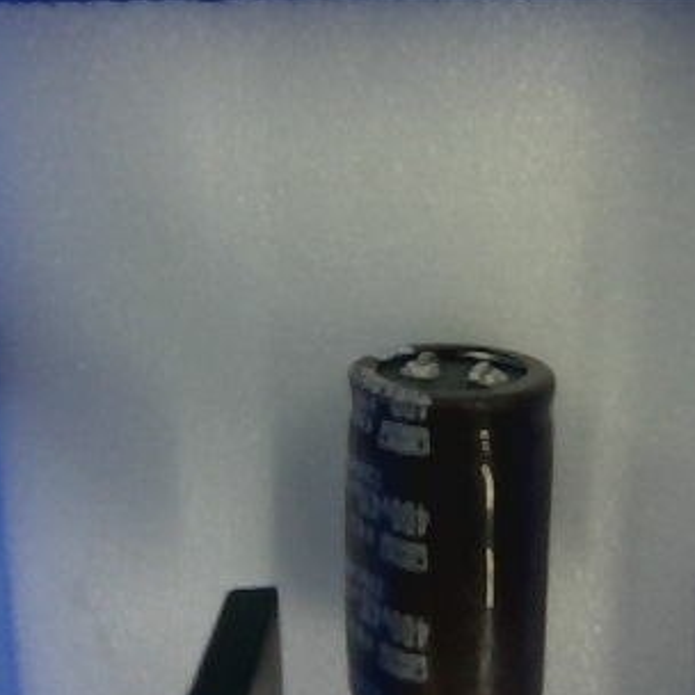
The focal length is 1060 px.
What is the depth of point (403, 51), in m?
0.18
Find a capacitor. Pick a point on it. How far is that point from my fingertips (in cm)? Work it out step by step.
Where the fingertips would meet: at (487, 635), depth ~ 16.0 cm
Capacitor: at (451, 444), depth ~ 15.2 cm
Forward = object depth - fingertip depth = 15.2 - 16.0 = -0.8 cm
Right of the fingertips ~ -0.6 cm
Down from the fingertips ~ -3.0 cm
Straight-line distance = sqrt(forward**2 + right**2 + down**2) = sqrt((-0.8)**2 + (-0.6)**2 + (-3.0)**2) = 3.2 cm
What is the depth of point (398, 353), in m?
0.18
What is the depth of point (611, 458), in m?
0.19
